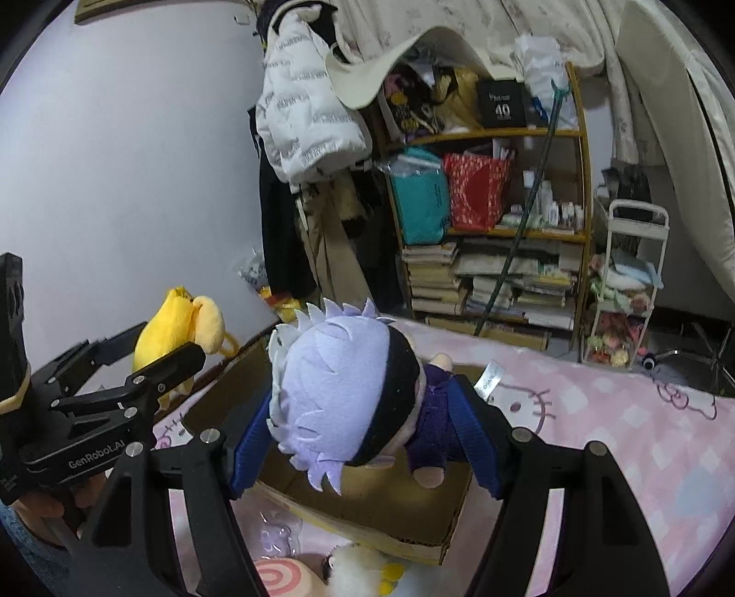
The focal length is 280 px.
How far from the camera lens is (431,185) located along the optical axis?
0.825 metres

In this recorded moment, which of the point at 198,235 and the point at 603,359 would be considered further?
the point at 198,235

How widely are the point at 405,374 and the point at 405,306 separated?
111.5 cm

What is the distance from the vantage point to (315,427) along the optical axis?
0.089 meters

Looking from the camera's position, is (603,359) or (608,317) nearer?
(603,359)

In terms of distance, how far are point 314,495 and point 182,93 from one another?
55.50 inches

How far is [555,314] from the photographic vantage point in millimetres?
842

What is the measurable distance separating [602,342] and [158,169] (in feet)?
5.682

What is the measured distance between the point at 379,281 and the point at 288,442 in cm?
110.1

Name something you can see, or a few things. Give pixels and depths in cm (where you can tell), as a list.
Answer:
- pink cartoon-cat bedsheet (619, 436)
- small white cart (630, 285)
- yellow plush (179, 326): 14.1 cm

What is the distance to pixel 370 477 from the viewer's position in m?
0.250

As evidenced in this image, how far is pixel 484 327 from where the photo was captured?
1010mm

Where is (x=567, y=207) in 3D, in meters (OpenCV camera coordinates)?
(0.664, -0.320, 0.720)

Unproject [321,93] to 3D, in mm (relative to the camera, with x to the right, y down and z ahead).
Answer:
(-128, -609, 645)

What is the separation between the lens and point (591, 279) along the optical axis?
66.1 cm

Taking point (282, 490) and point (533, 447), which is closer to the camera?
point (533, 447)

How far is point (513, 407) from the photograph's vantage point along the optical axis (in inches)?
11.13

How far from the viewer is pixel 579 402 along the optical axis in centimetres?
25.5
